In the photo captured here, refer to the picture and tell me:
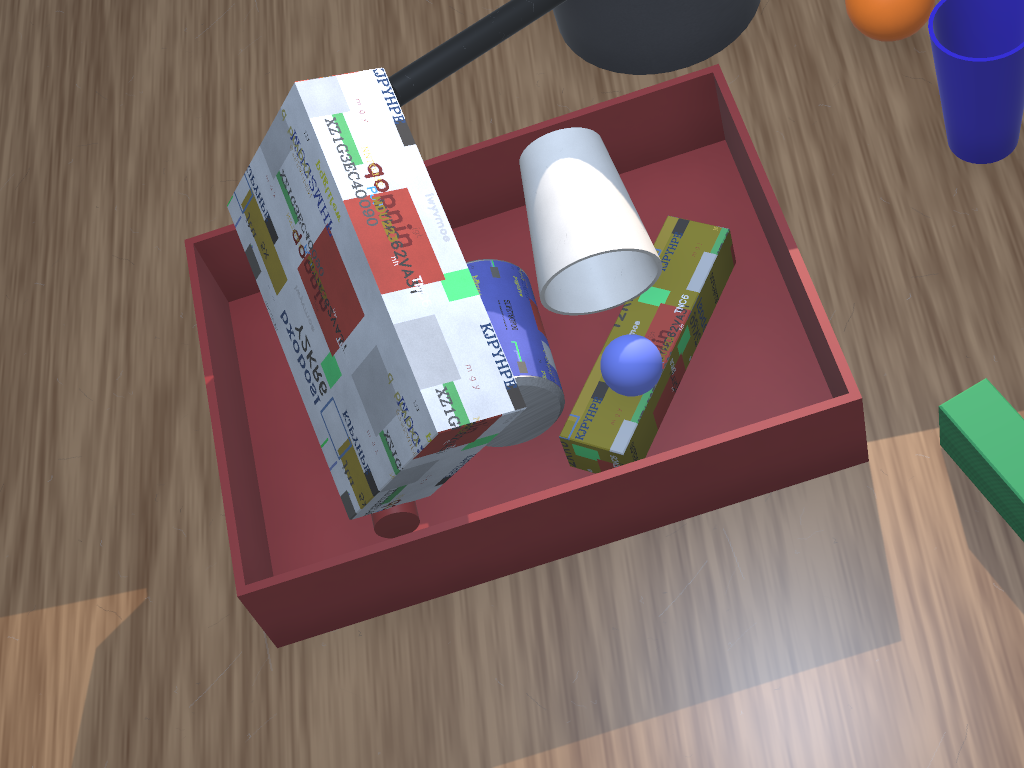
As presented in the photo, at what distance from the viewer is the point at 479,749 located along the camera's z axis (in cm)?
106.1

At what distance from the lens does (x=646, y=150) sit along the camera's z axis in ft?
4.169

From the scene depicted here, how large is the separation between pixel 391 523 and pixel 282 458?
0.419 feet

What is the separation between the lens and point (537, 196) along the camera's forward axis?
1.141 meters

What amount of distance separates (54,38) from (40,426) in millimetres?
413

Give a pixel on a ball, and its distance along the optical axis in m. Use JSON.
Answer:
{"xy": [631, 365], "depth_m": 1.096}

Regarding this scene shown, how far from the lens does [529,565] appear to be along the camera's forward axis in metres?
1.119

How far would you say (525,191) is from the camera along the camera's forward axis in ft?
3.804

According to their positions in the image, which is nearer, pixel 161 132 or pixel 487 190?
pixel 487 190

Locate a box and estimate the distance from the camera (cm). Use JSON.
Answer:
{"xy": [676, 334], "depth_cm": 114.6}

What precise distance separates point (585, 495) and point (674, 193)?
294 mm

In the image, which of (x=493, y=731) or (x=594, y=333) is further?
(x=594, y=333)

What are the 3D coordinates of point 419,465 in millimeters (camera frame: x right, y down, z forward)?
(-55, 48, 1029)

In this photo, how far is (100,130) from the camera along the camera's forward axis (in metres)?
1.440

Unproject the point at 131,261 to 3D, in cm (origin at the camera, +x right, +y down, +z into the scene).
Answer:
(-29.5, -9.5, 135.0)

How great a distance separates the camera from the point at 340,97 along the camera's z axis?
3.376 feet

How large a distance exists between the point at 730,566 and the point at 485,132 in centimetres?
42.8

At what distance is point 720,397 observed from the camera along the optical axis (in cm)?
115.8

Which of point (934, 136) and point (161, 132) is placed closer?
point (934, 136)
